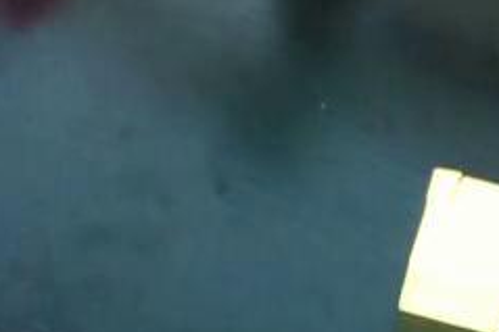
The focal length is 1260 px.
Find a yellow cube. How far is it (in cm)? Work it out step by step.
Position in the image: (470, 253)
Edge pixels: (453, 321), (490, 182)
Size in pixels = √((490 − 453)² + (321 − 182)²) = 144 px
Physical size ≈ 4.7 cm
Distance = focal length × physical size / size in pixels = 1260 × 4.7 / 144 = 41.1 cm
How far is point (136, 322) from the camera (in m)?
0.416
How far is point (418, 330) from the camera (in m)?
0.419
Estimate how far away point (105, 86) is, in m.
0.448
